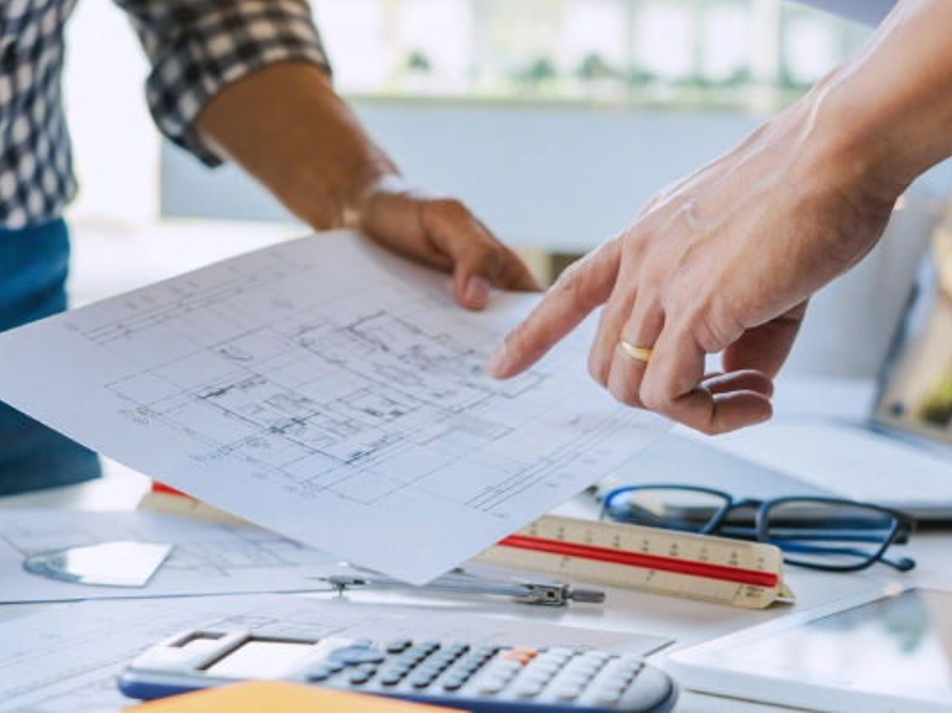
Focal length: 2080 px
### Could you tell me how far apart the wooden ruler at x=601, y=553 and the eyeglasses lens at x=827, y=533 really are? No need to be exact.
0.13 m

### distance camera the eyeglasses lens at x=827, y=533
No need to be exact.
0.97 m

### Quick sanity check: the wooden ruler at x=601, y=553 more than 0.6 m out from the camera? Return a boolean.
true

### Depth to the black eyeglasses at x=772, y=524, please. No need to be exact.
0.98 m

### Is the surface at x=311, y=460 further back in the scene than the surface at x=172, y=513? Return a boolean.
false

